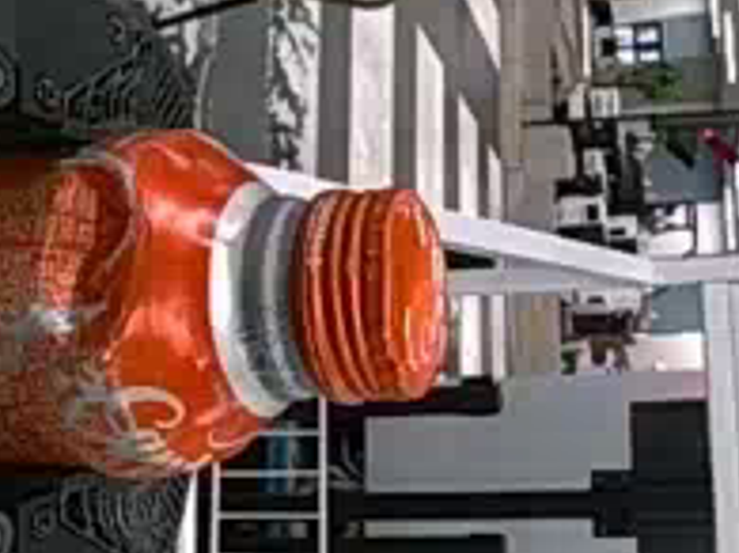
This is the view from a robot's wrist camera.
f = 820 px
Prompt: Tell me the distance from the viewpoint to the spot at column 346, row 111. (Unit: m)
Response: 3.442 m

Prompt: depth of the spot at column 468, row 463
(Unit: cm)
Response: 206.6 cm

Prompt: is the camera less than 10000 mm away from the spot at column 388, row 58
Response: yes

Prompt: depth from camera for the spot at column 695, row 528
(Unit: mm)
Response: 1301 mm

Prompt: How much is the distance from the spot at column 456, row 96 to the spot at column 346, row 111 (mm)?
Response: 2083 mm

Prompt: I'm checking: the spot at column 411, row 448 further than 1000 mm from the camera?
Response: yes

